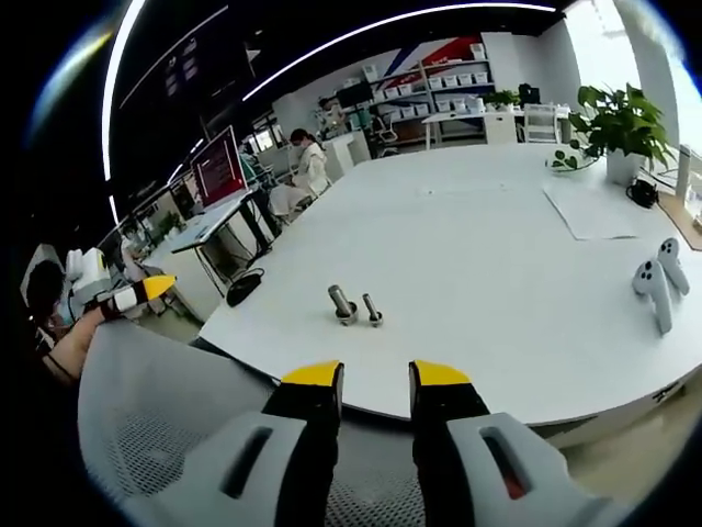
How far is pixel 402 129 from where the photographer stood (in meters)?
4.997

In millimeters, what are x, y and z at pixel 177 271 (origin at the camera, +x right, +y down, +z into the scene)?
(-1705, 92, 1558)

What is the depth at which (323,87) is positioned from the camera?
15.442ft

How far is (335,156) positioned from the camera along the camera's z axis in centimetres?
353.3

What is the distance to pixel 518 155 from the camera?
73.5cm

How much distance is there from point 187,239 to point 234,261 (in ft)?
7.167

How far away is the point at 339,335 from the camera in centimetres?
34.8

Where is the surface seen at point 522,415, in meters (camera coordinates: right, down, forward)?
(0.167, 0.166, 0.165)

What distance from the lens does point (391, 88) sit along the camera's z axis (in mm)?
4533

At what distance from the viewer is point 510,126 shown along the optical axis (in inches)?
82.72

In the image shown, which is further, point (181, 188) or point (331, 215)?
point (181, 188)

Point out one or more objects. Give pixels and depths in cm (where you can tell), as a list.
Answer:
- thicker stud [343,304]: 36.1 cm
- paper sheet [593,209]
- potted plant [620,120]
- white table [494,276]: 33.6 cm

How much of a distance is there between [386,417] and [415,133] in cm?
582.6

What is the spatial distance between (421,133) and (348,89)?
7.189 ft

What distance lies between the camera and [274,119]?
4961mm

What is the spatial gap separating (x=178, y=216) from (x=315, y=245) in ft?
11.029

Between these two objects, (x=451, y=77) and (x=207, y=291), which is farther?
(x=451, y=77)

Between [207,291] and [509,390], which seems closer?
[509,390]
